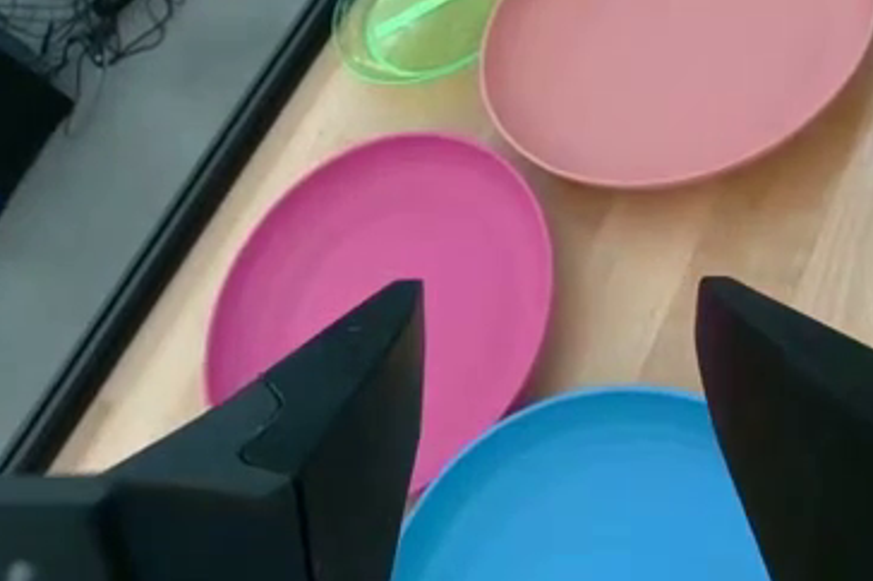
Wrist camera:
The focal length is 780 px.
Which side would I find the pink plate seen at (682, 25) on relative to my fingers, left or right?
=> right
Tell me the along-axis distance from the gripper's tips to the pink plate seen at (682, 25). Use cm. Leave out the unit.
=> 32.0
